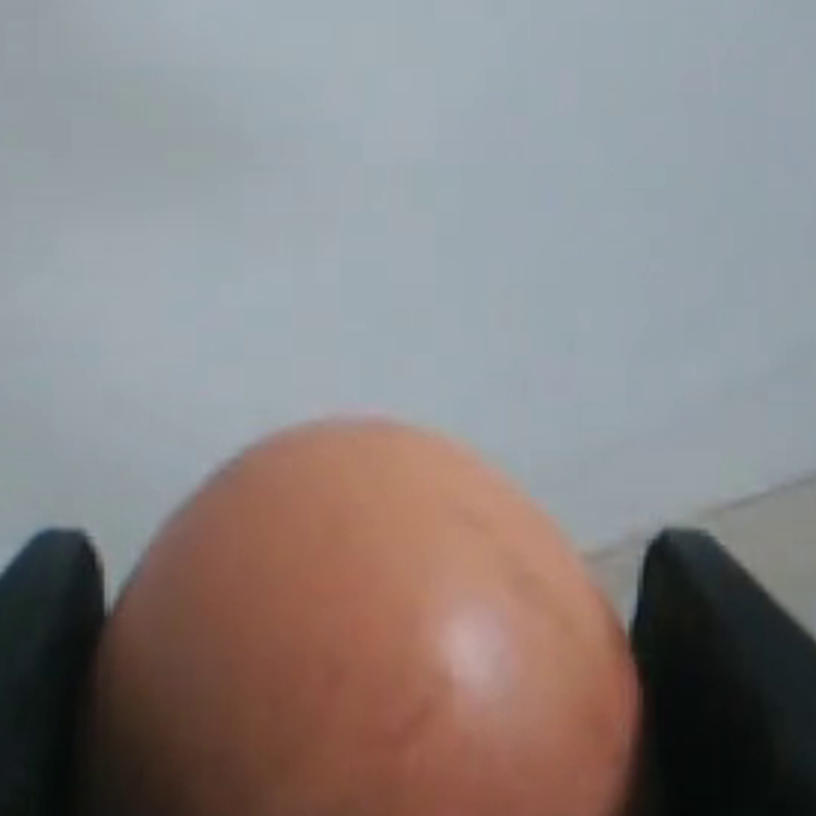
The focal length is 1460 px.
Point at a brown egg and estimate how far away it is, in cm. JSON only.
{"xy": [364, 790], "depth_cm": 8.9}
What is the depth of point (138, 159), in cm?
49.3
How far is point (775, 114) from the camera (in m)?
0.475
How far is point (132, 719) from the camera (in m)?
0.098
